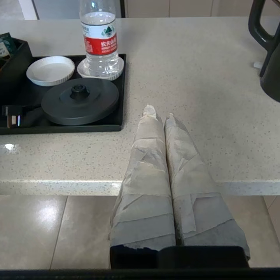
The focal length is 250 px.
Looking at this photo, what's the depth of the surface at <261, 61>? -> 54.1 cm
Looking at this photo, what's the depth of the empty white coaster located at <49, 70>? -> 51.0 cm
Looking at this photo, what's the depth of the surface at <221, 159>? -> 36.4 cm
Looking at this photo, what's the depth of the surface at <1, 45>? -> 49.2 cm
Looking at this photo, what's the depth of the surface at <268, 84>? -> 45.5 cm
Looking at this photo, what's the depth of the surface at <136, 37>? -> 62.5 cm
